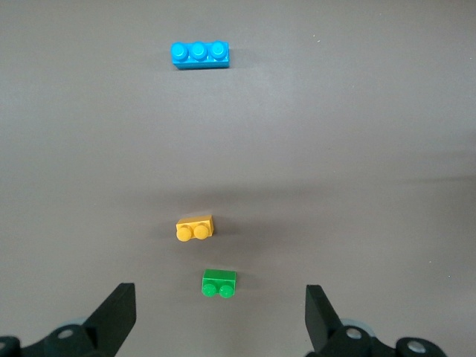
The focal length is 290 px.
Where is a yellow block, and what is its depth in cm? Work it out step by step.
Location: (192, 227)
Edge pixels: (177, 230), (212, 226)
Size in pixels = sqrt((212 - 177)**2 + (230 - 226)**2) = 35 px
Physical size ~ 6.3 cm
Distance from the camera = focal length * physical size / size in pixels = 290 * 6.3 / 35 = 52.2 cm
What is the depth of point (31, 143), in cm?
53.3
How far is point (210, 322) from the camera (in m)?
0.60
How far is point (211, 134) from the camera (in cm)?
53.1
